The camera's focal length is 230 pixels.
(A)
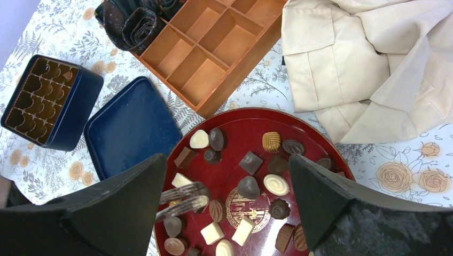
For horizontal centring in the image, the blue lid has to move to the right.
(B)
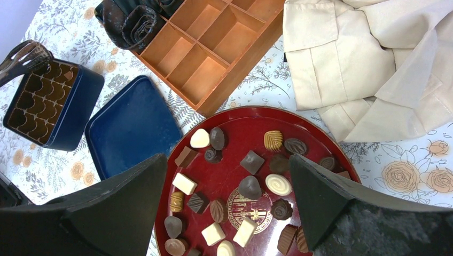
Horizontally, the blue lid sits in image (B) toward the left.
